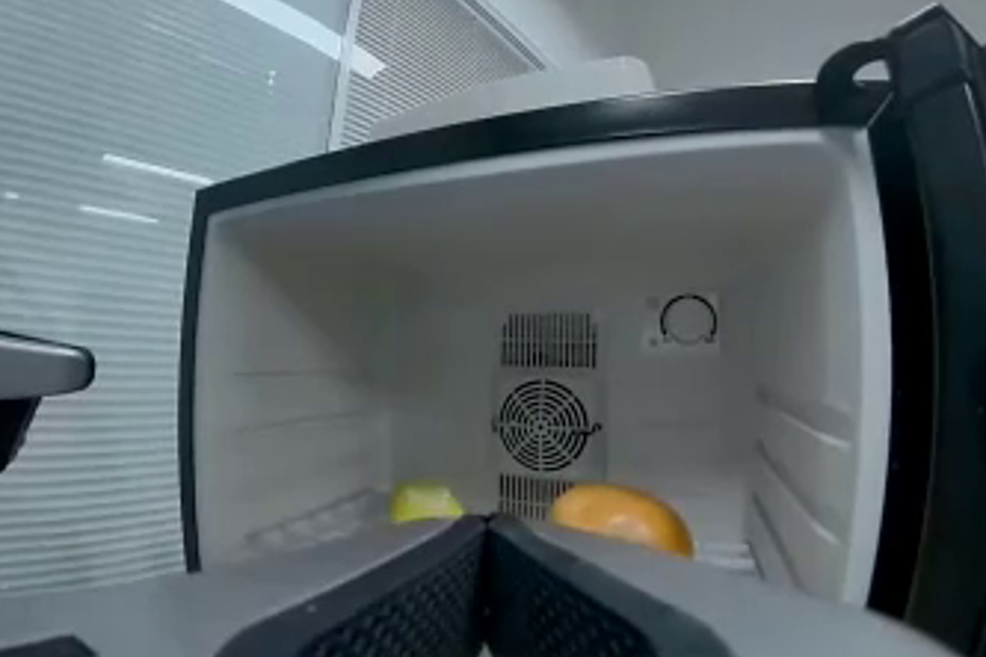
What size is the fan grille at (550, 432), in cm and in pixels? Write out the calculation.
Real size ≈ 8.0 cm
Opposite edges: (510, 392), (575, 457)
Size in pixels = √((575 - 510)² + (457 - 392)²) = 92 px
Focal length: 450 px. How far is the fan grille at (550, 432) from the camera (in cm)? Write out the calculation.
Distance from the camera = focal length × real size / size in pixels = 450 × 8.0 / 92 = 39.1 cm
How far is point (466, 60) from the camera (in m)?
1.46
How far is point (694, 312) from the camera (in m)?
0.35
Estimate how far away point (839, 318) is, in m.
0.16
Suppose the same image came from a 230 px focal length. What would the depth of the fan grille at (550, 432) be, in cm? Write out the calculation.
Distance from the camera = focal length × real size / size in pixels = 230 × 8.0 / 92 = 20.0 cm
